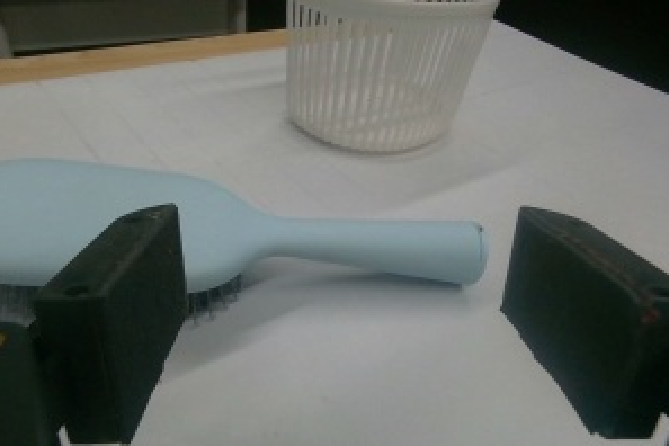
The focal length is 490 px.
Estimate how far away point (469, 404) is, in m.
0.191
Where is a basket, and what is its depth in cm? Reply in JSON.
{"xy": [386, 68], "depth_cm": 28.3}
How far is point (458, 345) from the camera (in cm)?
21.4
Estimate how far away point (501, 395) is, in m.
0.197
